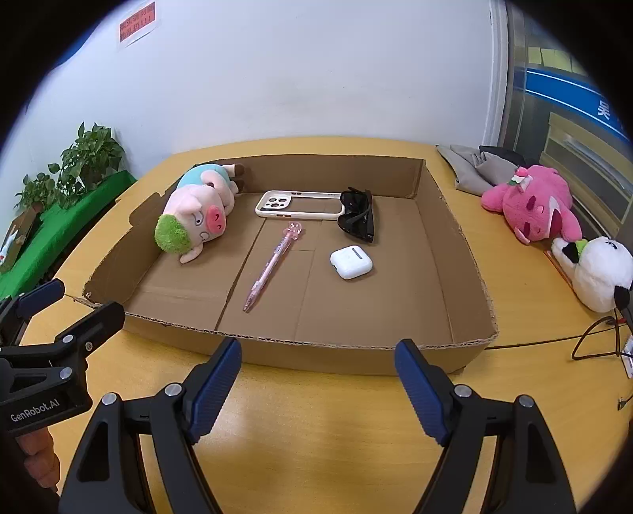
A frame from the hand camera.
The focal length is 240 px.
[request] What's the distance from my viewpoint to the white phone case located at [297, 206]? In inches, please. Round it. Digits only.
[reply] 16
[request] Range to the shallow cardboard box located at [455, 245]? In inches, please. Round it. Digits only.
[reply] 10
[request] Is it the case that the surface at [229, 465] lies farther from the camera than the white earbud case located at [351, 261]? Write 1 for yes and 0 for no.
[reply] 0
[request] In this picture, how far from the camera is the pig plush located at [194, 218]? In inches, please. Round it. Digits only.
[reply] 12
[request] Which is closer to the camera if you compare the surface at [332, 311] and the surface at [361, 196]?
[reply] surface at [332, 311]
